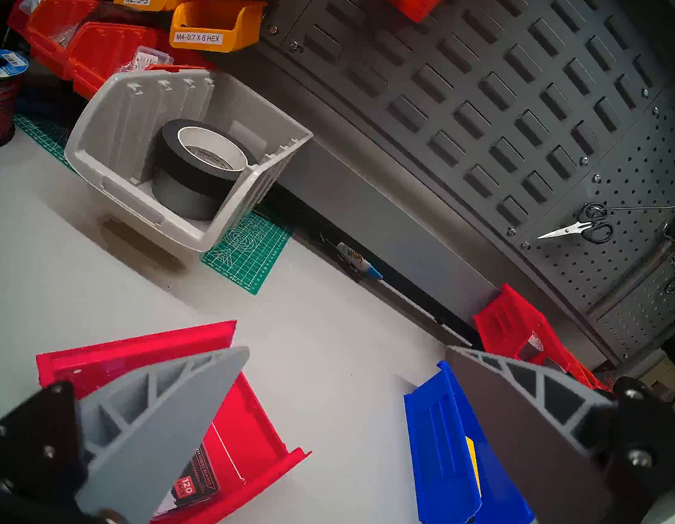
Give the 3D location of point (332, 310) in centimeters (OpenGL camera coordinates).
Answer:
(-0.8, -7.0, -43.9)

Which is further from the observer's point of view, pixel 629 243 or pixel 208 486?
pixel 629 243

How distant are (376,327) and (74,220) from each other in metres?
0.412

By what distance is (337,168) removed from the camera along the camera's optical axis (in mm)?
420

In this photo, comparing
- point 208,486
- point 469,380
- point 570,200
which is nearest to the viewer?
point 469,380

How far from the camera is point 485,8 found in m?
0.329

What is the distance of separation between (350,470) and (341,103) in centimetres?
44.0

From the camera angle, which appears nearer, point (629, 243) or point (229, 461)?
point (229, 461)

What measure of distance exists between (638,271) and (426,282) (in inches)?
15.28

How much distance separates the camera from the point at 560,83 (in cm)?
35.7

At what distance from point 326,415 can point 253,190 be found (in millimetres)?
237

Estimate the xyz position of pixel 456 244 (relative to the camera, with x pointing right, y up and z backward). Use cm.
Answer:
(19.6, 2.9, -49.1)

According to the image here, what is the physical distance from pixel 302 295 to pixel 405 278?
0.219m

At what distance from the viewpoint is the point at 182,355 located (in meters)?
0.190

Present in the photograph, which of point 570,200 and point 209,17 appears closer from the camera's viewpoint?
point 209,17

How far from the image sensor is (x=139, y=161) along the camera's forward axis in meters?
0.303

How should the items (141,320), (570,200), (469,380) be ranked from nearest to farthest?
(469,380) < (141,320) < (570,200)

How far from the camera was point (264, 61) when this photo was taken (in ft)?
1.298

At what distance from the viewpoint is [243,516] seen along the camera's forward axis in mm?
188

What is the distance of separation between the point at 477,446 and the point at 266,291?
1.117 ft

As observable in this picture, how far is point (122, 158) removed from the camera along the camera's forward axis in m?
0.275

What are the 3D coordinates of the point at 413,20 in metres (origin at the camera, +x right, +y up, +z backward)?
(0.095, 0.307, -0.350)

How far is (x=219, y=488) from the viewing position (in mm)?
181
